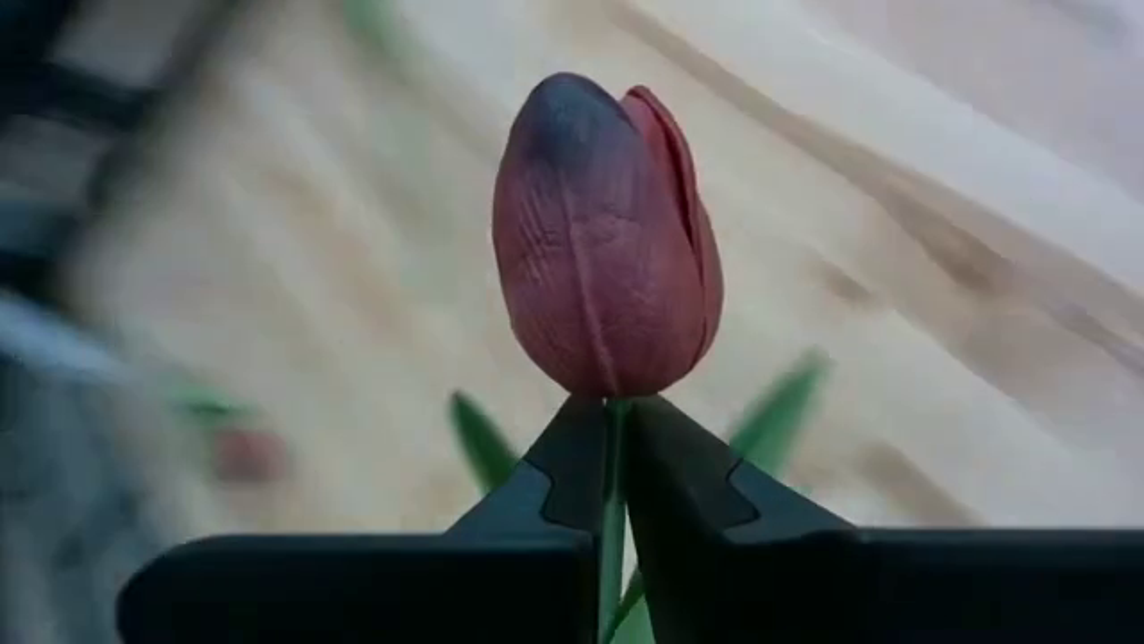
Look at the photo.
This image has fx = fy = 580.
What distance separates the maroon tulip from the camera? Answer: 8.9cm
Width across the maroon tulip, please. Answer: 3.6cm
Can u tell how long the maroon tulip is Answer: 5.2cm
